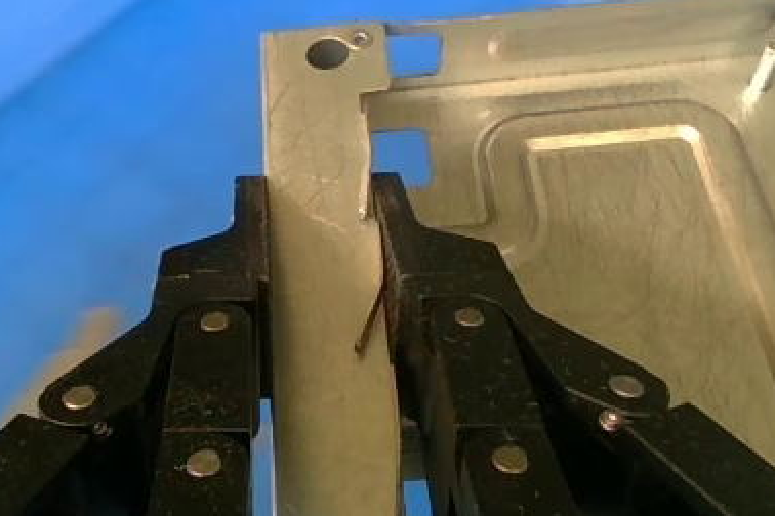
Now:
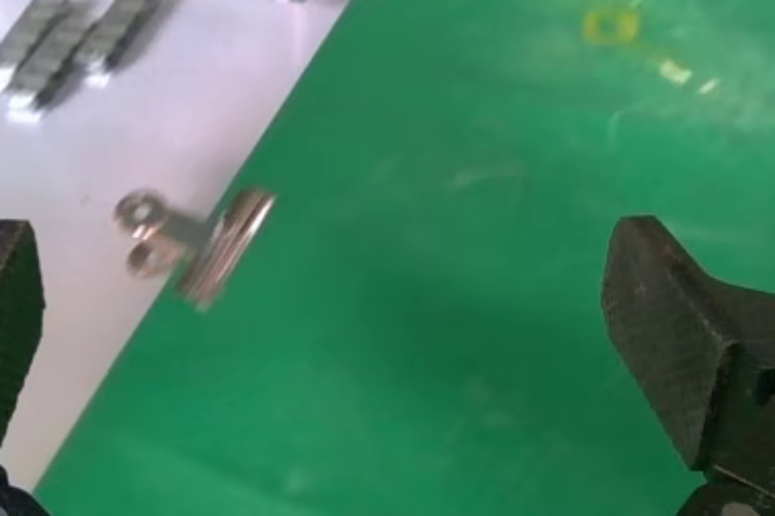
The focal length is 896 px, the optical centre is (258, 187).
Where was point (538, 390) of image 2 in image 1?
out of view
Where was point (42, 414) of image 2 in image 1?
out of view
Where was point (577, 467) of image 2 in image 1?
out of view
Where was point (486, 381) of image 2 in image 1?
out of view
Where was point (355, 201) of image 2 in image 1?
out of view
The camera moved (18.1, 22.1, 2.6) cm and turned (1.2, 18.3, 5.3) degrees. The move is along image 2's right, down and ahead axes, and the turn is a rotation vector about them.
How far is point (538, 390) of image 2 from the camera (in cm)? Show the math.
Same point in image 1: out of view, so can't triangulate
Depth ≈ 35.1 cm
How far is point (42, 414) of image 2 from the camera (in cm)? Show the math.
Same point in image 1: out of view, so can't triangulate
Depth ≈ 49.2 cm
